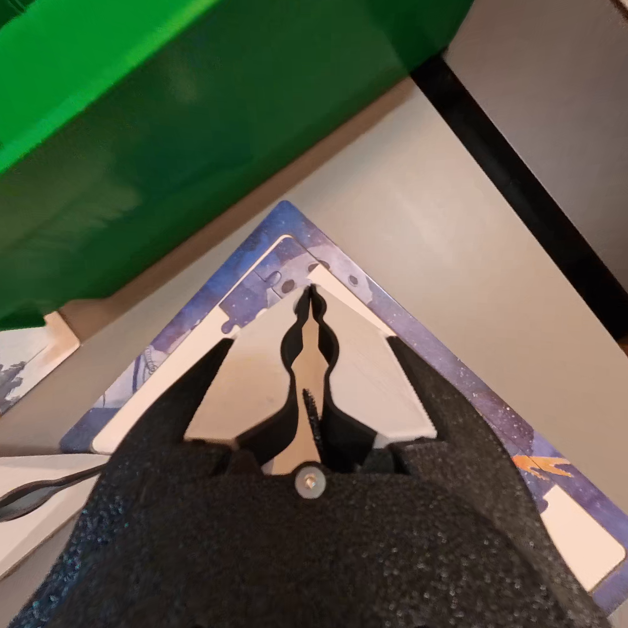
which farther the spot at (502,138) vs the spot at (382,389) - the spot at (502,138)
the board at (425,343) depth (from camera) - 6.2 inches
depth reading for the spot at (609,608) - 5.9 inches
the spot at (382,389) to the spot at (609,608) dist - 8.7 inches
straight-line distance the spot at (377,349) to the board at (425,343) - 3.2 inches
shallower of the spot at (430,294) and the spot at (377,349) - the spot at (377,349)
